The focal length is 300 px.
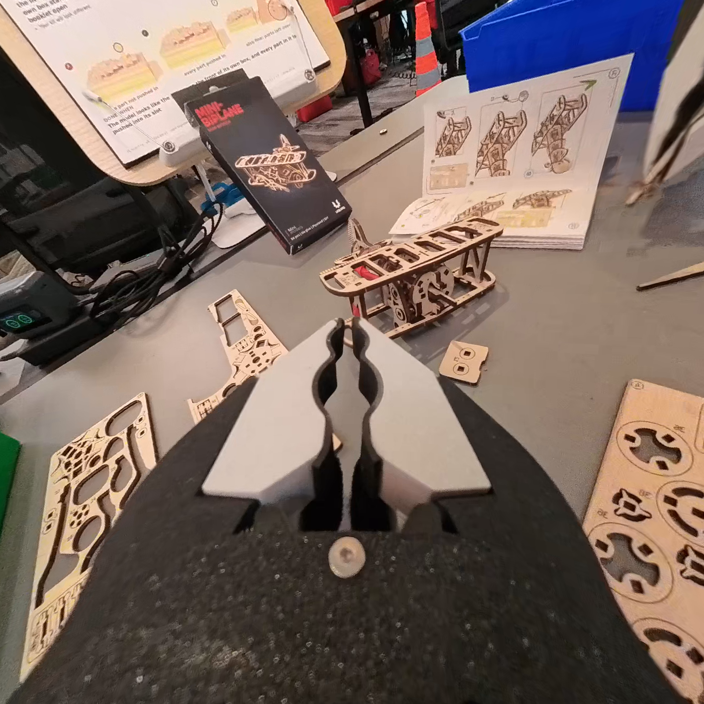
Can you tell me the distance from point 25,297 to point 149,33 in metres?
0.324

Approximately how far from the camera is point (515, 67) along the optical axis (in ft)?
1.211

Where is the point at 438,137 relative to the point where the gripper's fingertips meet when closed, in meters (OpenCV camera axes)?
(0.093, -0.217, 0.166)

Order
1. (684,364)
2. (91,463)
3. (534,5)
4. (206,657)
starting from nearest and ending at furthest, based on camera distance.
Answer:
1. (206,657)
2. (684,364)
3. (91,463)
4. (534,5)

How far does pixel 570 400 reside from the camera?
0.160 meters

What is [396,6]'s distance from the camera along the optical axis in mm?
2033

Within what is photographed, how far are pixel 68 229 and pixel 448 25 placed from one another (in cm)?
256.0

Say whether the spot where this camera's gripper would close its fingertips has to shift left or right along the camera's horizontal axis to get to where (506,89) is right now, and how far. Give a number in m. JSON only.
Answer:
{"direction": "right", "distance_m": 0.144}

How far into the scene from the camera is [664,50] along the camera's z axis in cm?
28.0

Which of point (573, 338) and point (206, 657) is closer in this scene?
point (206, 657)

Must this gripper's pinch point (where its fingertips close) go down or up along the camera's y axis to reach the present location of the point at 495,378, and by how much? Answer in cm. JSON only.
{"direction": "down", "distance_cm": 3.1}

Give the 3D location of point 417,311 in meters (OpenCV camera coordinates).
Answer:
(0.045, -0.028, 0.203)

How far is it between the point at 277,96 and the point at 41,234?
1179mm

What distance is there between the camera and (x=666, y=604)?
0.105 meters

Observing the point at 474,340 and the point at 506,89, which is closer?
the point at 474,340

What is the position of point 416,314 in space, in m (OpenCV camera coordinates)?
(0.045, -0.026, 0.206)

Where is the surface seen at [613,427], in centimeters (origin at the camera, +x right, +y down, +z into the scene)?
(12.8, 3.7, 14.5)

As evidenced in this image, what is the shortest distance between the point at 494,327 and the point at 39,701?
0.742 ft

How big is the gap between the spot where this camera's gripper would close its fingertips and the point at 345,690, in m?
0.129

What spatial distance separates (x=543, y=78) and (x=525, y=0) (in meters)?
0.319

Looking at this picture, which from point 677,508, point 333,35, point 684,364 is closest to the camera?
point 677,508

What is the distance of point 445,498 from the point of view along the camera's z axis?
63 mm

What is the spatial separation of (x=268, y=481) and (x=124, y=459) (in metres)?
0.242

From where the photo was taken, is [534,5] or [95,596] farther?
[534,5]

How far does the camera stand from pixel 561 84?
0.252 metres

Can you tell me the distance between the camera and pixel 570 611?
0.144ft

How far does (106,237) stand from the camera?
1.056 meters
